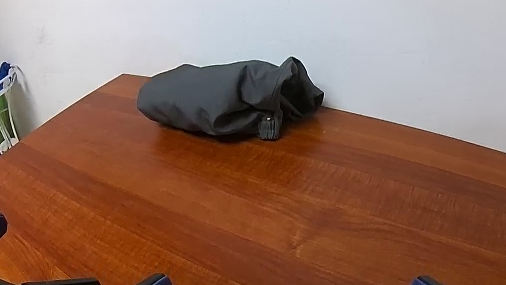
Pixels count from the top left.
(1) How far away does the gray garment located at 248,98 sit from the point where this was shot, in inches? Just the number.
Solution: 23.2
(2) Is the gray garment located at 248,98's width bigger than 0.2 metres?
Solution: No.
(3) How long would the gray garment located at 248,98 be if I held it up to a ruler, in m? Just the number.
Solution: 0.359
